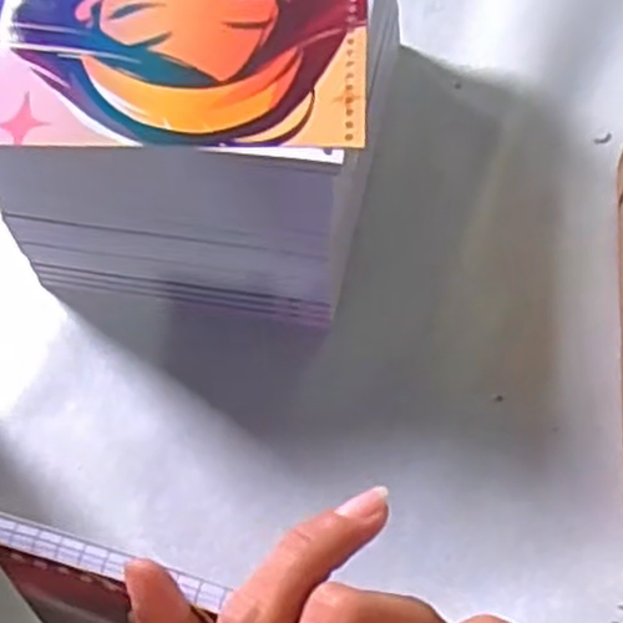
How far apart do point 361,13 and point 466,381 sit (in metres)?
0.16

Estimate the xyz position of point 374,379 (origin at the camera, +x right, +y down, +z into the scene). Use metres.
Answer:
(0.030, 0.033, 0.387)

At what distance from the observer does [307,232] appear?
354 mm

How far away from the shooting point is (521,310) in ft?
1.32

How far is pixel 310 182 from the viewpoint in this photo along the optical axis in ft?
1.09

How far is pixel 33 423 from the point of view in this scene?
39.2cm

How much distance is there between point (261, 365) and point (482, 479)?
11.8 cm

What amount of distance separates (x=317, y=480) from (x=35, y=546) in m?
0.17

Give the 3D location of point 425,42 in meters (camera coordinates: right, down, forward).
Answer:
(0.069, -0.152, 0.509)

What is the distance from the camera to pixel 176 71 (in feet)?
1.16

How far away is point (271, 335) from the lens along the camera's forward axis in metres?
0.41

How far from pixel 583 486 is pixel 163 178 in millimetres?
217

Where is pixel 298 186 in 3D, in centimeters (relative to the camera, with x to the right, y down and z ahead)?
(-0.3, -4.6, 33.5)

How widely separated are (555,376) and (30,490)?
0.789 feet

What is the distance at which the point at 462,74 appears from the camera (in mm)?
491

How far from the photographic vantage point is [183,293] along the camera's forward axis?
410mm

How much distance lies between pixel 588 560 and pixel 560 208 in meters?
0.19

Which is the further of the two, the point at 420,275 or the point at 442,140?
the point at 442,140

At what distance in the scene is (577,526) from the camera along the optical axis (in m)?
0.34
